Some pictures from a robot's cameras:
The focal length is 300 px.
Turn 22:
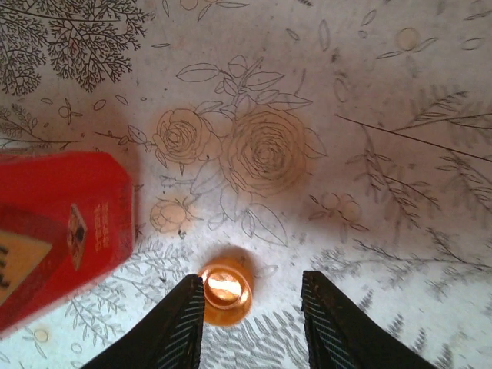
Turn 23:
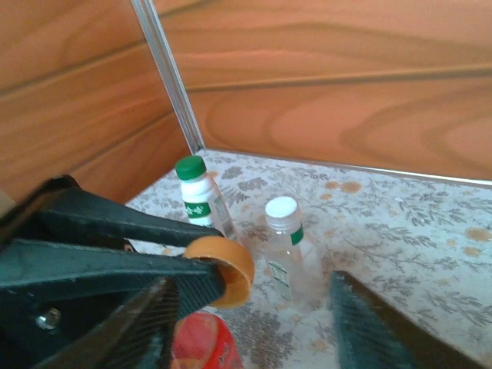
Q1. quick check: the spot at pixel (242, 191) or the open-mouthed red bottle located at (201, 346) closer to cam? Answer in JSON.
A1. {"estimate": "open-mouthed red bottle located at (201, 346)"}

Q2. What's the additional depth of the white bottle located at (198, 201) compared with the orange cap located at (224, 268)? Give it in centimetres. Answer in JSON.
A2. {"estimate_cm": 30.1}

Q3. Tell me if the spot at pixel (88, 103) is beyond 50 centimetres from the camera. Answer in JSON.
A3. {"estimate": true}

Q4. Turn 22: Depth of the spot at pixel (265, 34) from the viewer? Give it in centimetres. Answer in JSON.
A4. {"estimate_cm": 13.4}

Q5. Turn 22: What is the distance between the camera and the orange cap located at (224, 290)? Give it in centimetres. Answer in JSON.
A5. {"estimate_cm": 14.7}

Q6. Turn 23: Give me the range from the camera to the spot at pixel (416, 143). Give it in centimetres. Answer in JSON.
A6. {"estimate_cm": 58.9}

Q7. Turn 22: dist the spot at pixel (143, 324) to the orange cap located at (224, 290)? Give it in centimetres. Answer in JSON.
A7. {"estimate_cm": 8.9}

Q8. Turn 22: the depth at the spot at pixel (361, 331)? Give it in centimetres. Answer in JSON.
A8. {"estimate_cm": 5.8}

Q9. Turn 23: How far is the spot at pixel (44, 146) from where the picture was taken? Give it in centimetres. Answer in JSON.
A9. {"estimate_cm": 67.2}

